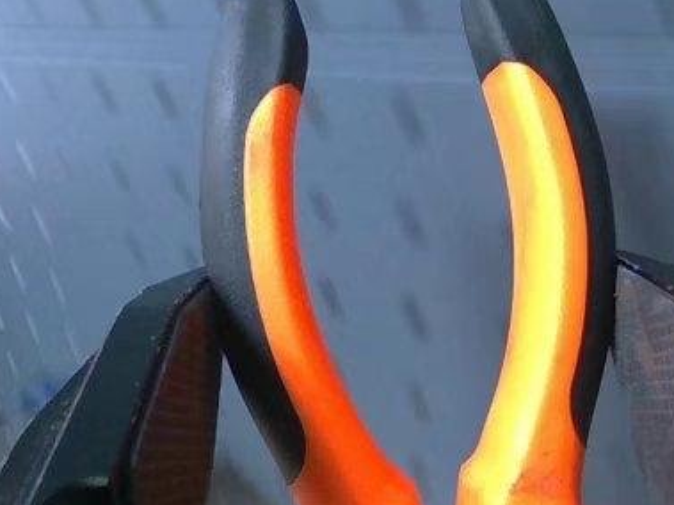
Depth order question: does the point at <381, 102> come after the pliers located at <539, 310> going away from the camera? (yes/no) yes
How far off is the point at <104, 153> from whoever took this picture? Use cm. roughly 20.1 centimetres
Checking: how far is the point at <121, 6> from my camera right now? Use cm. roughly 17.6 centimetres
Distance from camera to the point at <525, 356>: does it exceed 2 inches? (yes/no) yes
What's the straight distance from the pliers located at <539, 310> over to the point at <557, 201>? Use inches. roughly 0.5 inches
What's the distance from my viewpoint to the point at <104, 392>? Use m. roughly 0.070 metres
